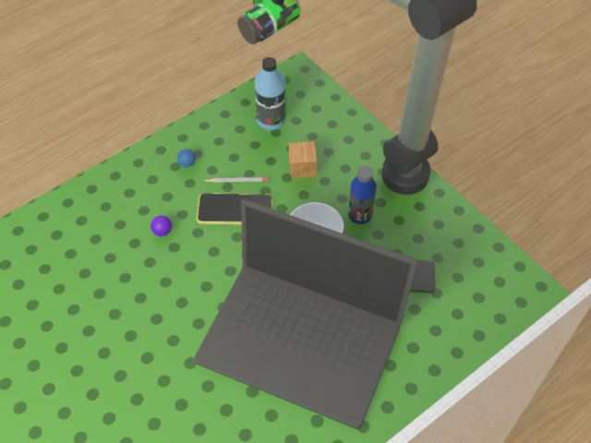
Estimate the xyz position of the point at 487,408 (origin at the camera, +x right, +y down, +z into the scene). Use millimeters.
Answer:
(375, 366, 1583)

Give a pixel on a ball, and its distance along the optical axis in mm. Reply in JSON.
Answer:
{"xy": [161, 225], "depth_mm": 1594}

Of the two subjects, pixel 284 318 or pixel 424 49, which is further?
pixel 284 318

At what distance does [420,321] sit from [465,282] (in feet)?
0.416

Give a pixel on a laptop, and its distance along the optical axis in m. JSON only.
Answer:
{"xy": [309, 315], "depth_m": 1.514}

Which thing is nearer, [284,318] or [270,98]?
[284,318]

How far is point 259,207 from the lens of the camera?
1413mm

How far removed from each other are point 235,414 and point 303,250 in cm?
31.3

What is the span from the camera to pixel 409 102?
4.902 ft

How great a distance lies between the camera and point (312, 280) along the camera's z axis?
1.507 meters

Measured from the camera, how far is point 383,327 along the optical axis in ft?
4.923

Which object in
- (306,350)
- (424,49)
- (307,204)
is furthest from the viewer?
(307,204)

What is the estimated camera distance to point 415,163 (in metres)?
1.605

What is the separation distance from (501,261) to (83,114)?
1.929 m

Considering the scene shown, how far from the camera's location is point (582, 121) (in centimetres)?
301.3

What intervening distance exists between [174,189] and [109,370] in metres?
0.416

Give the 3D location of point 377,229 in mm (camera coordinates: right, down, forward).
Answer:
(166, 16, 1638)

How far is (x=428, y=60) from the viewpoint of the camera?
4.544 feet

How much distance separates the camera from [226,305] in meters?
1.526
